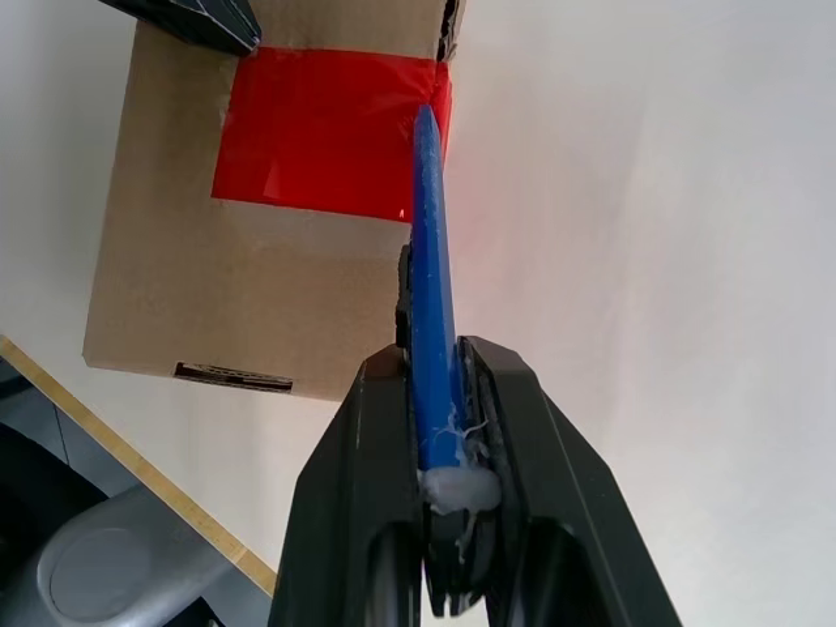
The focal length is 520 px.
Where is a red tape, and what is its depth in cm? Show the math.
Position in the image: (318, 127)
Edge pixels: (323, 210), (343, 52)
Size in the image = sqrt((343 - 323)**2 + (210 - 52)**2) = 159 px
True size ~ 4.4 cm
Depth = focal length * true size / size in the image = 520 * 4.4 / 159 = 14.4 cm
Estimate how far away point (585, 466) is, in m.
0.064
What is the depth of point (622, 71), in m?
0.198
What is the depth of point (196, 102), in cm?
14.2
